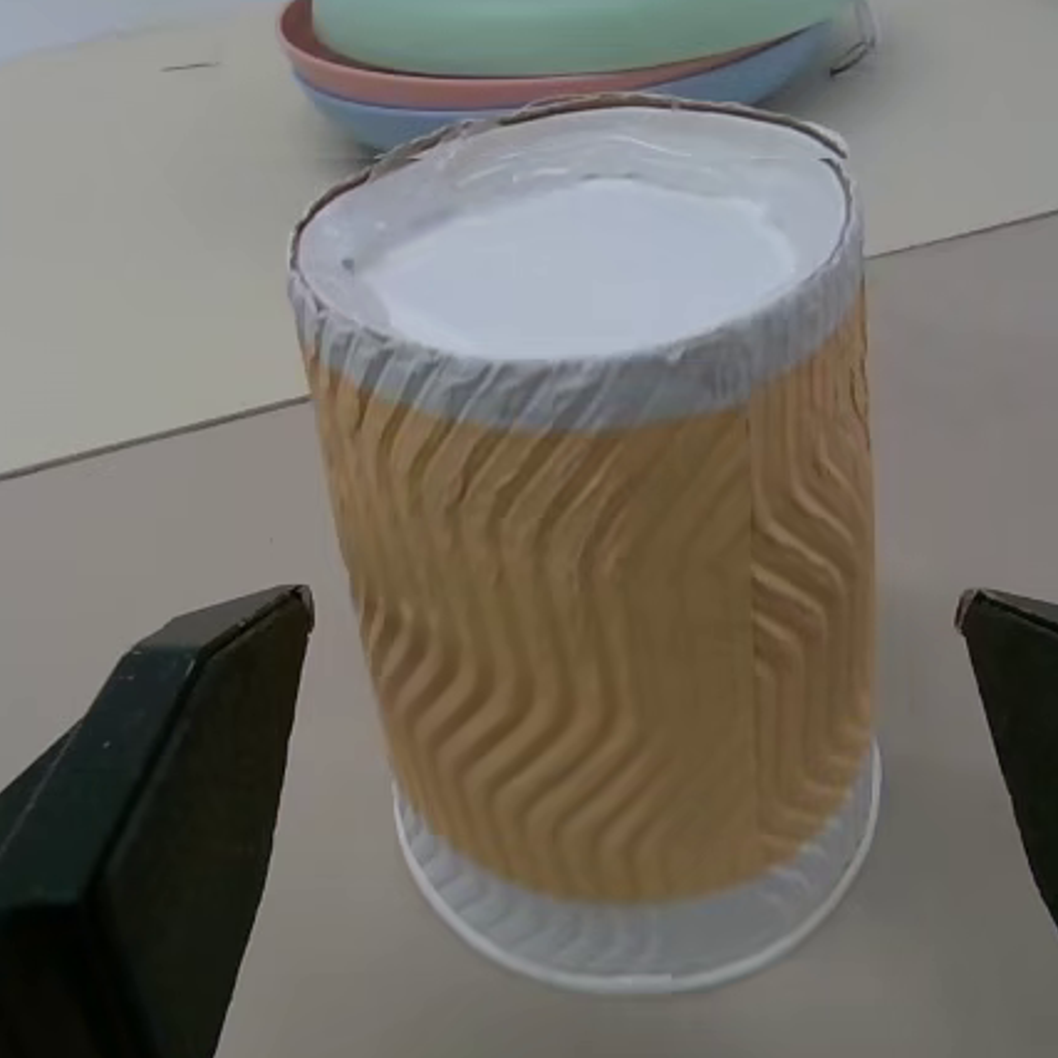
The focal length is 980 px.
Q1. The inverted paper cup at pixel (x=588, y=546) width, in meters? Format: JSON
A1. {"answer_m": 0.059}

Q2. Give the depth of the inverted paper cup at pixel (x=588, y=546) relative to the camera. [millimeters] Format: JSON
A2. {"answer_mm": 90}

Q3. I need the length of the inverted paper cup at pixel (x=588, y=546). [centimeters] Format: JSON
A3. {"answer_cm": 11.1}

